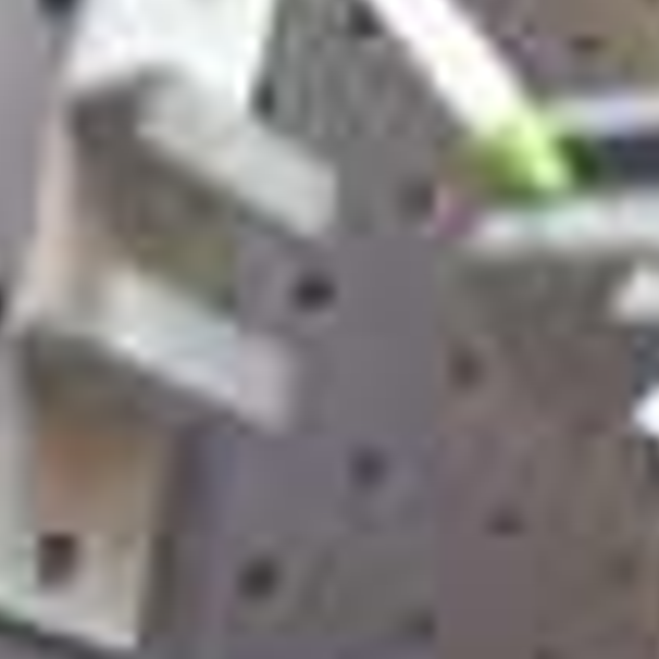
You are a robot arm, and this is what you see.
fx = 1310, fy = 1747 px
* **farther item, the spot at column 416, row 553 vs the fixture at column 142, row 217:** The spot at column 416, row 553.
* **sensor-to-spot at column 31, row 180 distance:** 17.1cm.
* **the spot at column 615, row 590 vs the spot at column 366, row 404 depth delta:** 4.2cm.
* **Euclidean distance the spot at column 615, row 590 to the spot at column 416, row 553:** 5.5cm.
